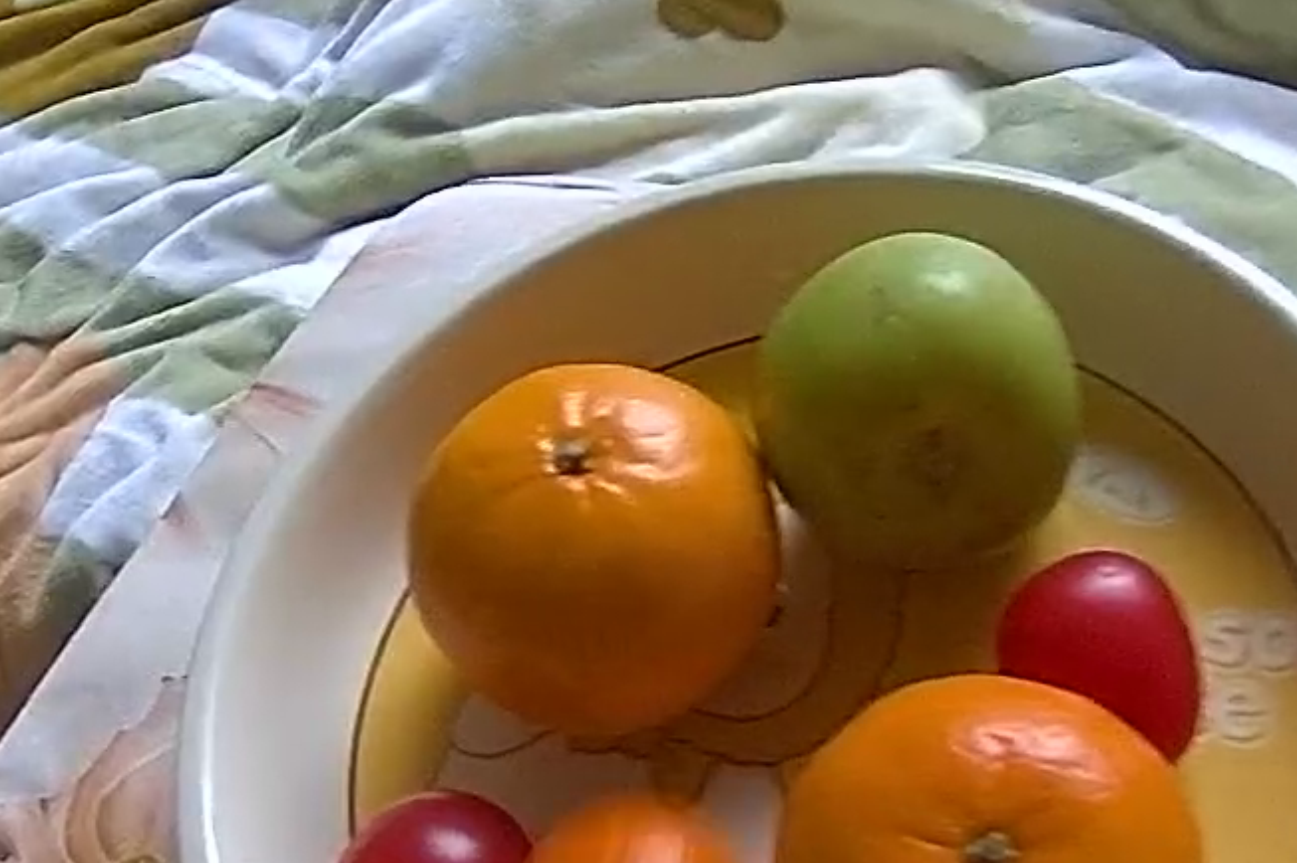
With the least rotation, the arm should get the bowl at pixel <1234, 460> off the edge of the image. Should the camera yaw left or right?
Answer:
left
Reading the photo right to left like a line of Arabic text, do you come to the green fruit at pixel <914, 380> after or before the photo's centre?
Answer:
before
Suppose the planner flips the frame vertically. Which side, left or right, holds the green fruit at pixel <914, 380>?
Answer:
right
